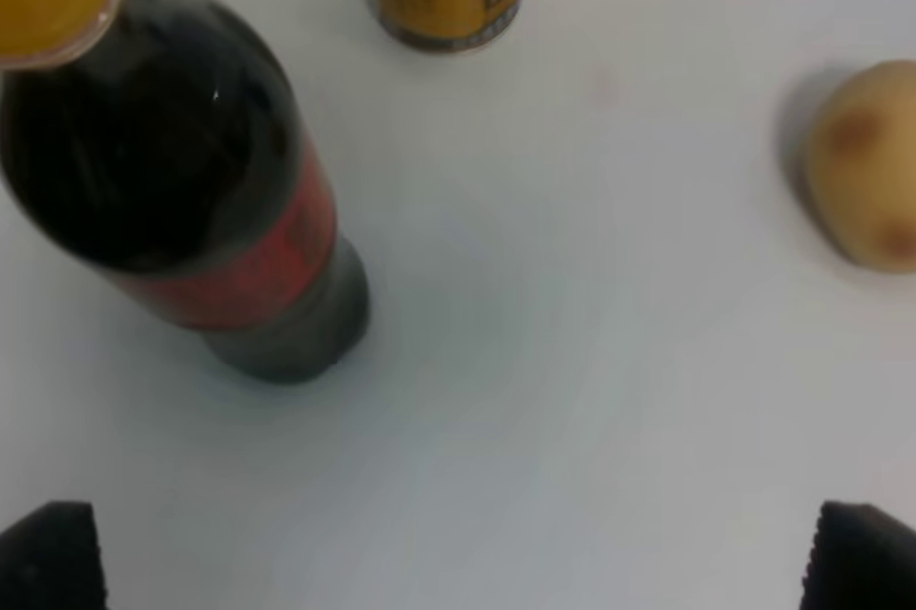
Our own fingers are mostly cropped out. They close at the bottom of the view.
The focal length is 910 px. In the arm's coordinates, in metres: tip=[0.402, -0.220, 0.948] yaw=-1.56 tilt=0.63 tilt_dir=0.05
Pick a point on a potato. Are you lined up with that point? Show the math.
Potato: at (862, 158)
Where the gripper would land if lowered vertically: (463, 570)
Gap right in the picture ≈ 0.141 m
Gap up in the picture ≈ 0.138 m
Picture right, in the arm's axes = (cos(yaw), sin(yaw)) = (cos(-1.56), sin(-1.56)) = (0.011, -1.000)
Picture up, in the arm's axes = (-sin(yaw), cos(yaw)) = (1.000, 0.011)
Move = gap right · picture right + gap up · picture up = 0.141 · (0.011, -1.000) + 0.138 · (1.000, 0.011) = (0.140, -0.139) m
Goal = tip + move = (0.402, -0.220) + (0.140, -0.139) = (0.542, -0.359) m
Length of the move = √(0.140² + (-0.139)²) = 0.197 m
Lined up (within 0.02 m)? 0.197 ≥ 0.02, so no
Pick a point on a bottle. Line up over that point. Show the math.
Bottle: at (152, 146)
Where the gripper would land if lowered vertically: (463, 570)
Gap right in the picture ≈ -0.054 m
Gap up in the picture ≈ 0.076 m
Picture right, in the arm's axes = (cos(yaw), sin(yaw)) = (cos(-1.56), sin(-1.56)) = (0.011, -1.000)
Picture up, in the arm's axes = (-sin(yaw), cos(yaw)) = (1.000, 0.011)
Move = gap right · picture right + gap up · picture up = -0.054 · (0.011, -1.000) + 0.076 · (1.000, 0.011) = (0.075, 0.055) m
Goal = tip + move = (0.402, -0.220) + (0.075, 0.055) = (0.477, -0.165) m
Length of the move = √(0.075² + 0.055²) = 0.093 m
Lined up already (within 0.02 m)? 0.093 ≥ 0.02, so no
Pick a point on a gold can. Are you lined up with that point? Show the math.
Gold can: at (450, 14)
Where the gripper would land if lowered vertically: (463, 570)
Gap right in the picture ≈ -0.001 m
Gap up in the picture ≈ 0.200 m
Picture right, in the arm's axes = (cos(yaw), sin(yaw)) = (cos(-1.56), sin(-1.56)) = (0.011, -1.000)
Picture up, in the arm's axes = (-sin(yaw), cos(yaw)) = (1.000, 0.011)
Move = gap right · picture right + gap up · picture up = -0.001 · (0.011, -1.000) + 0.200 · (1.000, 0.011) = (0.200, 0.003) m
Goal = tip + move = (0.402, -0.220) + (0.200, 0.003) = (0.602, -0.217) m
Length of the move = √(0.200² + 0.003²) = 0.200 m
Lined up (within 0.02 m)? 0.200 ≥ 0.02, so no
